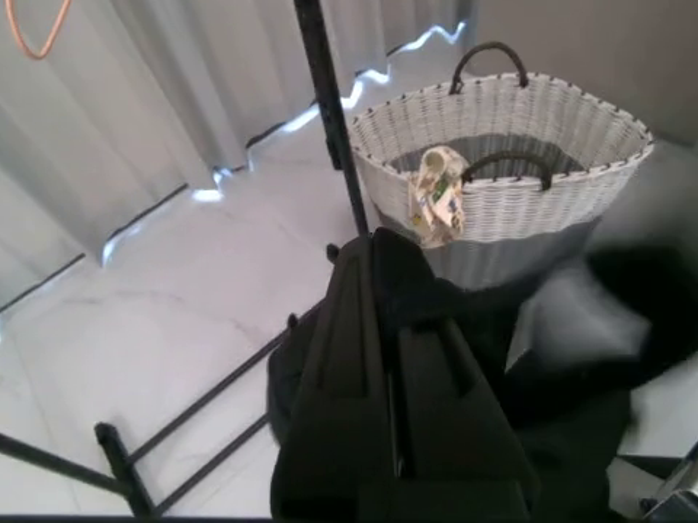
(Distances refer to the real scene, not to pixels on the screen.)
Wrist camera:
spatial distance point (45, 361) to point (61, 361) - 5cm
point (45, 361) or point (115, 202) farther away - point (115, 202)
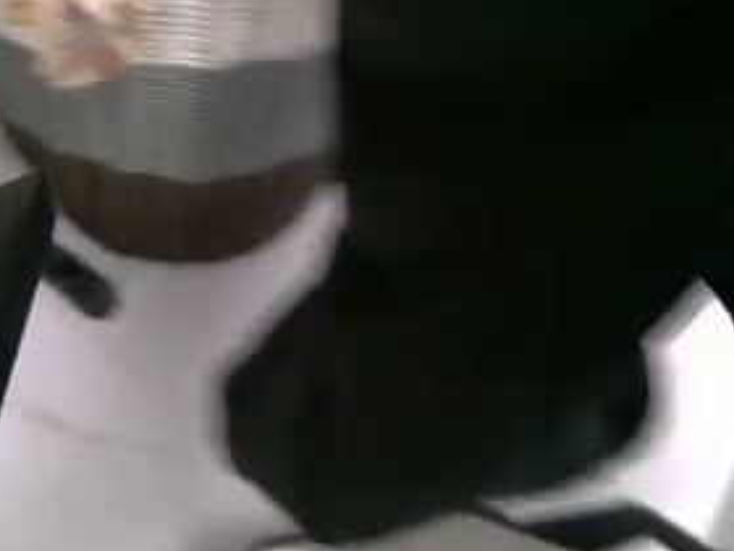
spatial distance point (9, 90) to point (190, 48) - 19cm
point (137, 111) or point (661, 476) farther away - point (661, 476)
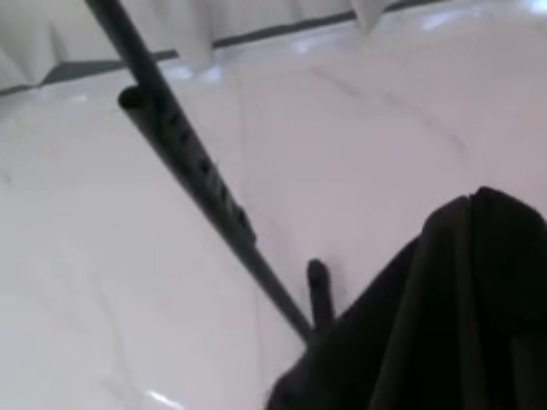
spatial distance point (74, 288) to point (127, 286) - 11cm
